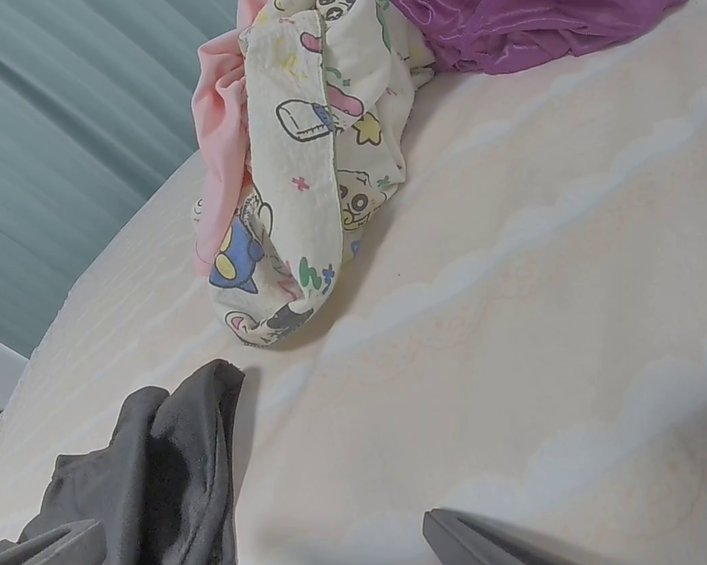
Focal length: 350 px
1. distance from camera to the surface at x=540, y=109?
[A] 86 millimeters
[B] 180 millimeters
[B]
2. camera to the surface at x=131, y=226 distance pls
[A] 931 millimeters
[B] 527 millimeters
[A]
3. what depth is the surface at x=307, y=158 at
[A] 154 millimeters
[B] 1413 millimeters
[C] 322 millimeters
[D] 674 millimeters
[A]
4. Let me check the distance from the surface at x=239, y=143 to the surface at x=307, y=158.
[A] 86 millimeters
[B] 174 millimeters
[A]
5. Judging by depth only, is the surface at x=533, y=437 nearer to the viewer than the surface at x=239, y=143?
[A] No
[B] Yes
[B]
